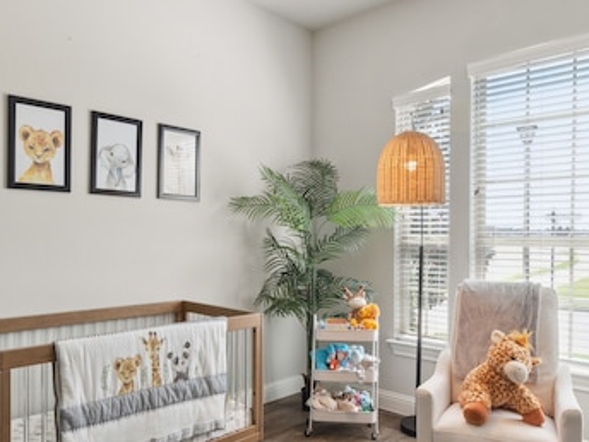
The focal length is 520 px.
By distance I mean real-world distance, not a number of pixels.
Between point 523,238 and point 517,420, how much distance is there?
1.20 meters

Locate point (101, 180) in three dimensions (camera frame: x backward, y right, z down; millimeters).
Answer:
(-2823, -1076, -222)

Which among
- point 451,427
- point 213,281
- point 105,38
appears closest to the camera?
point 451,427

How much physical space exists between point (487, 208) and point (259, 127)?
65.1 inches

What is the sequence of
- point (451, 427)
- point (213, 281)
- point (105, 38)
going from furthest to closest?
point (213, 281) > point (105, 38) > point (451, 427)

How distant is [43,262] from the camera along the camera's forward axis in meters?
2.57

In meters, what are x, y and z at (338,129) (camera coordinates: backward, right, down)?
(-4.11, 0.33, -0.72)

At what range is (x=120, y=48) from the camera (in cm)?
294

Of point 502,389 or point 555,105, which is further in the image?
point 555,105

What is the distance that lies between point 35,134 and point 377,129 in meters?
2.34

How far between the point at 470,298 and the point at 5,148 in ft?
8.23

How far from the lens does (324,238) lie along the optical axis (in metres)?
3.73

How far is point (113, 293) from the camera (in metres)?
2.88

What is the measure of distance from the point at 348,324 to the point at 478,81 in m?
1.76

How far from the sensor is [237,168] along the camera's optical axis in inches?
142

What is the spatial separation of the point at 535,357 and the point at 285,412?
5.70ft

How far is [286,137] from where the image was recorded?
13.2 ft

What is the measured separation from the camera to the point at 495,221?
3.28 m

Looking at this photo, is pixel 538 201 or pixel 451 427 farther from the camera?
pixel 538 201

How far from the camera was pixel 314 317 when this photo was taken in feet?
11.5

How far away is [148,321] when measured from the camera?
120 inches

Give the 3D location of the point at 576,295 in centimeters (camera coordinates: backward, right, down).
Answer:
(-298, 157, 42)

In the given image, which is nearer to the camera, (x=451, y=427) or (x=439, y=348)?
(x=451, y=427)
